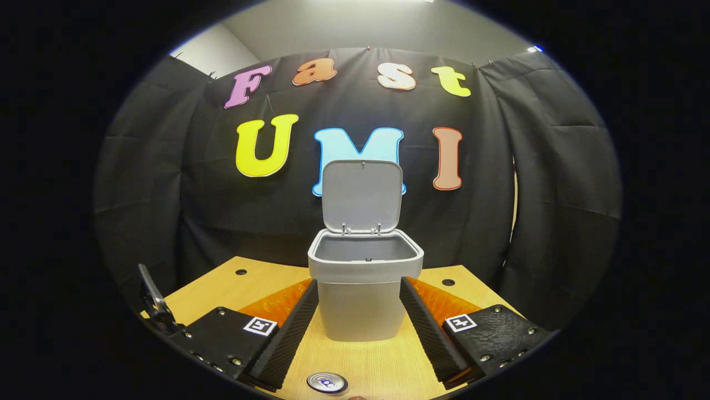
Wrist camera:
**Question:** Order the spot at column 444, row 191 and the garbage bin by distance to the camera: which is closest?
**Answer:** garbage bin

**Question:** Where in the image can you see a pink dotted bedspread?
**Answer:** Not in the image

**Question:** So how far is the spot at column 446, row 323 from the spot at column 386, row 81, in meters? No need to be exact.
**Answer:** 0.85

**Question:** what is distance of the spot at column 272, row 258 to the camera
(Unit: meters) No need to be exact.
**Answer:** 0.71

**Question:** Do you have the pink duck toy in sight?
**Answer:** No

